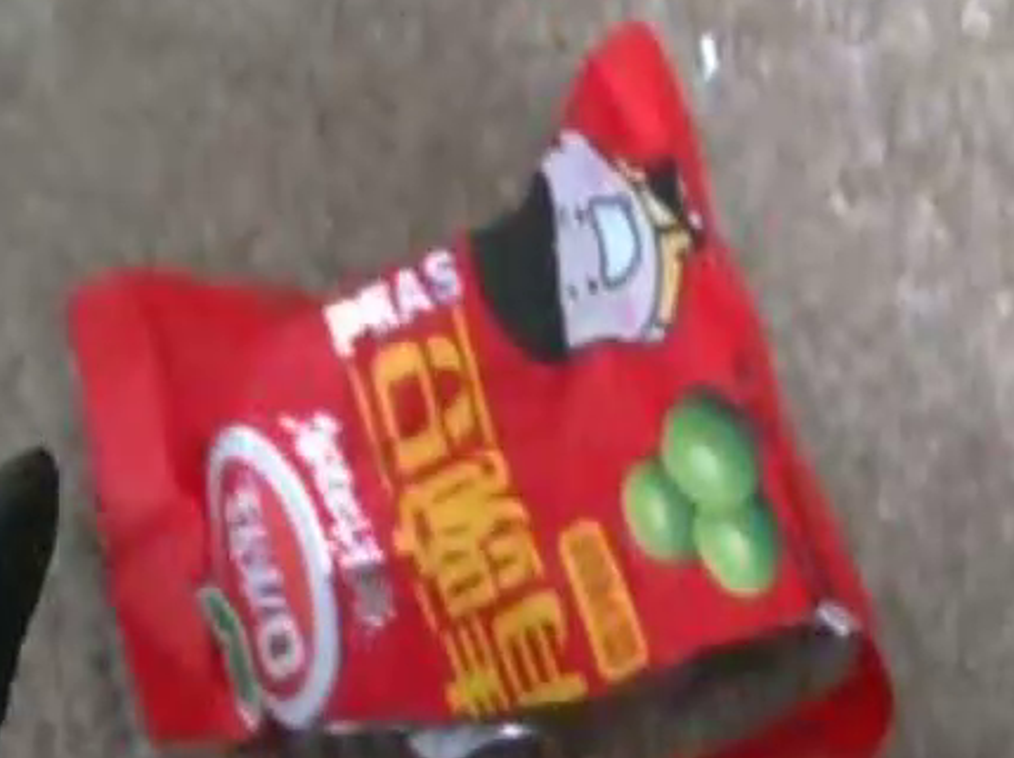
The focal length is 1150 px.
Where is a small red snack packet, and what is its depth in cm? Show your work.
Location: (459, 494)
Endpoints: (140, 704), (799, 464)
Size in the image = √((799 - 140)² + (704 - 464)²) = 701 px
True size ≈ 6.3 cm
Distance = focal length × true size / size in the image = 1150 × 6.3 / 701 = 10.3 cm
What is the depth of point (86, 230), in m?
0.13
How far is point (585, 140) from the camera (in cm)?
10.9
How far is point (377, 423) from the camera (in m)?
0.10
